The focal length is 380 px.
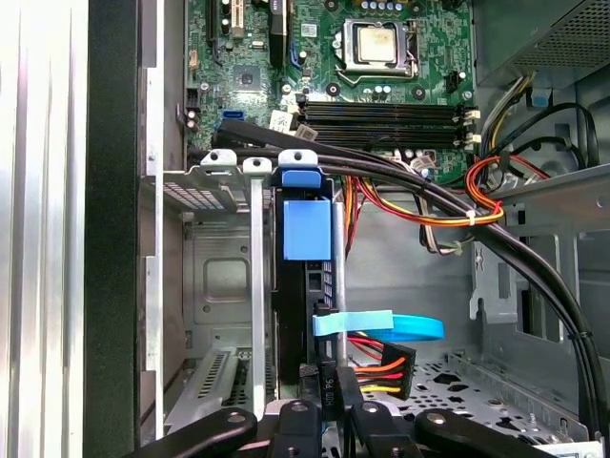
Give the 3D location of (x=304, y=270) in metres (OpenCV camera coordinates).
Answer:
(0.000, 0.016, 0.170)

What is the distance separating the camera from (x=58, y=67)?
0.312 metres

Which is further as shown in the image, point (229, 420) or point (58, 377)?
point (58, 377)

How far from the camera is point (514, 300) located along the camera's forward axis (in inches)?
10.98

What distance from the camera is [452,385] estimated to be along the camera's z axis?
26.6cm

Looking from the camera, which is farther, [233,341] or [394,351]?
[233,341]

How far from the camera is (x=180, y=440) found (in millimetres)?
91

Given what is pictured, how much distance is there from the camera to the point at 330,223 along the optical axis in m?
0.168

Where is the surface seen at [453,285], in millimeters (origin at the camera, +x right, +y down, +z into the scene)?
(133, 47, 338)

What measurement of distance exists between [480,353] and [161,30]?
34.0 cm

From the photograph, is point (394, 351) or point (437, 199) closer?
point (394, 351)

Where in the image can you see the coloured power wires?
[381,367]

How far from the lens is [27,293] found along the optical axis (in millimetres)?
302

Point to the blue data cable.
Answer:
[381,325]

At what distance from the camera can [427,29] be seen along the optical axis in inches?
13.01

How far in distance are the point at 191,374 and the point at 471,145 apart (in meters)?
0.295

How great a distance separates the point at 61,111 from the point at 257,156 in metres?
0.193

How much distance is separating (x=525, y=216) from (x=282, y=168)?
19.8cm

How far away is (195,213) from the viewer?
31.4cm
